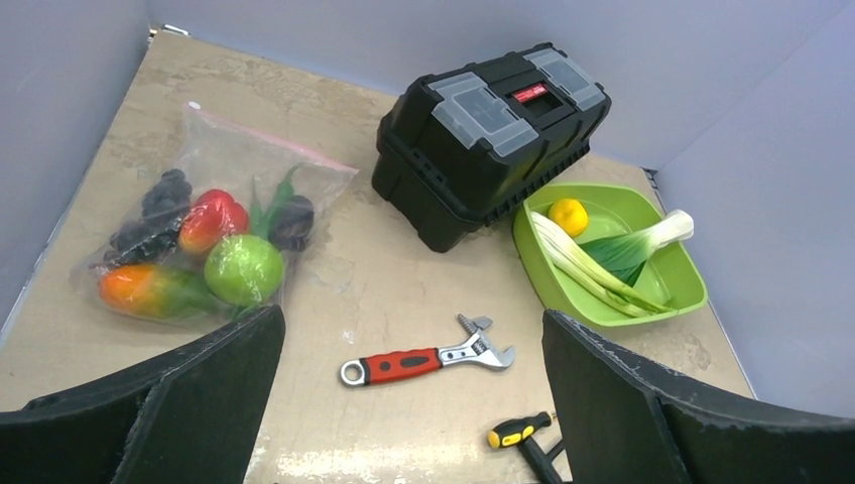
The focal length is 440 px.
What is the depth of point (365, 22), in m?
0.772
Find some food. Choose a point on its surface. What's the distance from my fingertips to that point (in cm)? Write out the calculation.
Where the fingertips would meet: at (411, 316), depth ≈ 14.8 cm
Food: at (568, 214), depth ≈ 78.6 cm
Forward = object depth - fingertip depth = 78.6 - 14.8 = 63.8 cm
Right of the fingertips ≈ 25.2 cm
Down from the fingertips ≈ -7.8 cm
Straight-line distance = √(forward² + right² + down²) = √(63.8² + 25.2² + (-7.8)²) = 69.0 cm
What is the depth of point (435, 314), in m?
0.630
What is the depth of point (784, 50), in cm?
88.9
